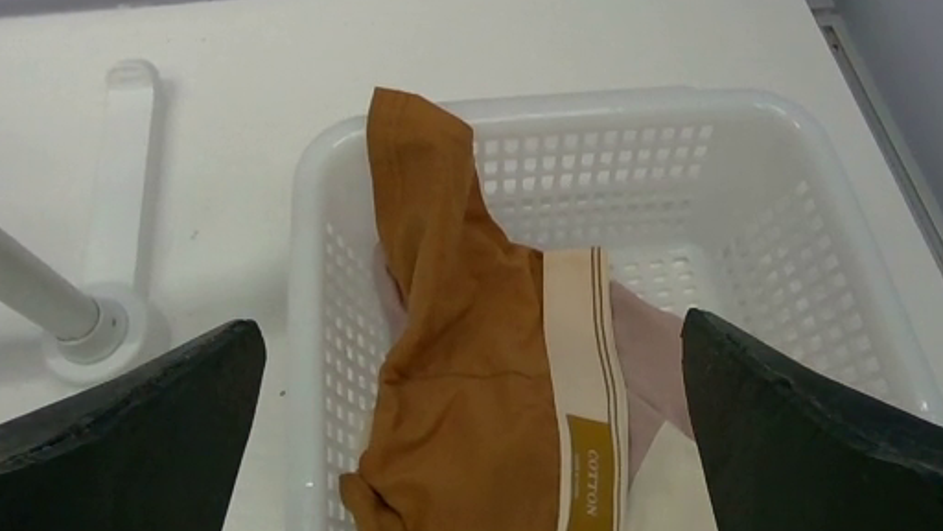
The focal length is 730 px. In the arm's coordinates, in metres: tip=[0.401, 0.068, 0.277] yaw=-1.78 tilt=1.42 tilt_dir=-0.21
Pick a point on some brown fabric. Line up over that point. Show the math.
Brown fabric: pixel (448, 496)
Where the gripper would land: (470, 501)
Gap right in the image ~ -0.008 m
Gap up in the image ~ 0.001 m
Image right, in the arm's axes = (cos(yaw), sin(yaw)) = (cos(-1.78), sin(-1.78)) = (-0.208, -0.978)
Image up, in the arm's axes = (-sin(yaw), cos(yaw)) = (0.978, -0.208)
Move = gap right * image right + gap up * image up = -0.008 * (-0.208, -0.978) + 0.001 * (0.978, -0.208) = (0.003, 0.008) m
Goal = tip + move = (0.401, 0.068) + (0.003, 0.008) = (0.404, 0.076) m
Length of the move = sqrt(0.003**2 + 0.008**2) = 0.009 m
Already lined up (within 0.02 m)? 0.009 < 0.02, so yes
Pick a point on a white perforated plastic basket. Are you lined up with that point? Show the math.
White perforated plastic basket: pixel (719, 201)
Where the gripper would land: (470, 501)
Gap right in the image ~ 0.139 m
Gap up in the image ~ 0.171 m
Image right, in the arm's axes = (cos(yaw), sin(yaw)) = (cos(-1.78), sin(-1.78)) = (-0.208, -0.978)
Image up, in the arm's axes = (-sin(yaw), cos(yaw)) = (0.978, -0.208)
Move = gap right * image right + gap up * image up = 0.139 * (-0.208, -0.978) + 0.171 * (0.978, -0.208) = (0.138, -0.172) m
Goal = tip + move = (0.401, 0.068) + (0.138, -0.172) = (0.539, -0.104) m
Length of the move = sqrt(0.138**2 + (-0.172)**2) = 0.221 m
Lined up (within 0.02 m)? 0.221 >= 0.02, so no
